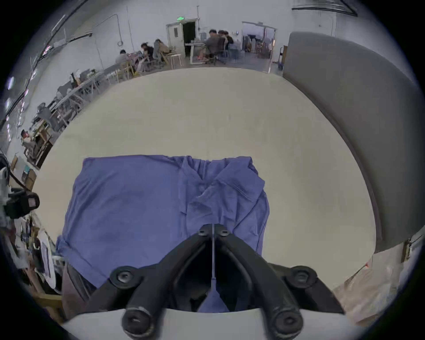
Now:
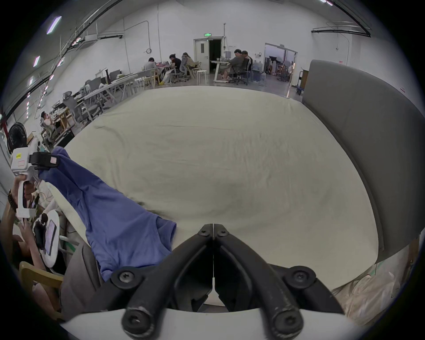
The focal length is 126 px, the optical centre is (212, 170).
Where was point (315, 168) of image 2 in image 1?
[300, 151]
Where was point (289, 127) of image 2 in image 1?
[267, 103]
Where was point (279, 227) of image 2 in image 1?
[251, 236]
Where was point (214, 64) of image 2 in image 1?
[189, 47]
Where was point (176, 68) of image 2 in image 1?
[149, 56]
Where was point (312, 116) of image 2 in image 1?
[294, 89]
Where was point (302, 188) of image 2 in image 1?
[284, 179]
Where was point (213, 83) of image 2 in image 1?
[189, 66]
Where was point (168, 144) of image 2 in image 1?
[124, 144]
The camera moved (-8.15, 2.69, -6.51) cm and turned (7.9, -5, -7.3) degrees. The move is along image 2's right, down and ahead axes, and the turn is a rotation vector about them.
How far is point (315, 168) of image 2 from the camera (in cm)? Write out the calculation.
In image 1: (300, 151)
Lens distortion: too large to triangulate
Depth ≈ 36.2 cm
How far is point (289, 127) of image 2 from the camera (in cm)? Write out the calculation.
In image 1: (267, 103)
Lens distortion: too large to triangulate
Depth ≈ 55.3 cm
